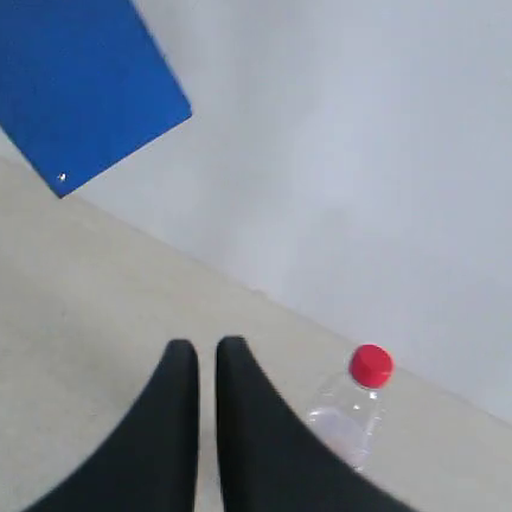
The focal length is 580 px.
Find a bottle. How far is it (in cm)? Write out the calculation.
Location: (353, 418)
Edge pixels: (320, 388), (379, 412)
Size in pixels = √((379 − 320)² + (412 − 388)²) = 64 px
Real size ≈ 5.1 cm
Depth = focal length × real size / size in pixels = 580 × 5.1 / 64 = 46.2 cm
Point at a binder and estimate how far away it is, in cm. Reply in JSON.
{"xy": [57, 74], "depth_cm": 48.6}
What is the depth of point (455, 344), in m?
0.726
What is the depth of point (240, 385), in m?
0.096
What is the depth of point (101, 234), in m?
0.887
